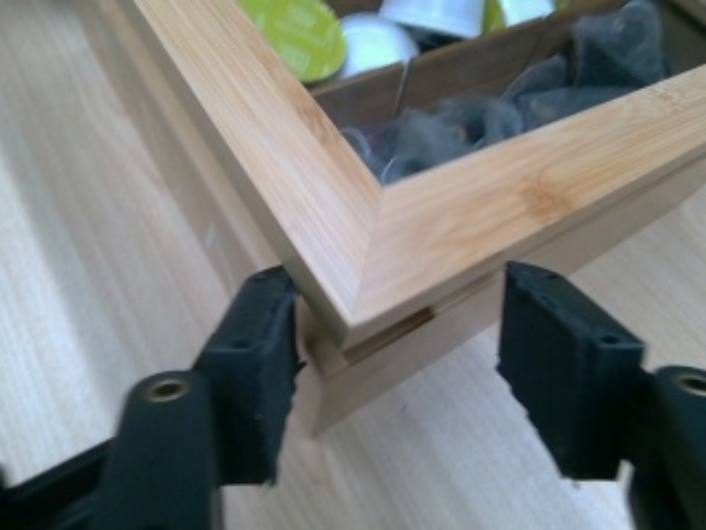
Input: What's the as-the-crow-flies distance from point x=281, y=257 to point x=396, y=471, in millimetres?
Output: 111 millimetres
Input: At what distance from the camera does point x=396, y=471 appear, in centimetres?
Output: 16.8 centimetres
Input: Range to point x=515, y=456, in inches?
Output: 6.9 inches
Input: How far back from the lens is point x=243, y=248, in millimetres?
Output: 126 millimetres
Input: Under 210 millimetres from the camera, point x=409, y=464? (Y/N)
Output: Y
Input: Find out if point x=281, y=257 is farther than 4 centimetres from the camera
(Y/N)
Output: Y
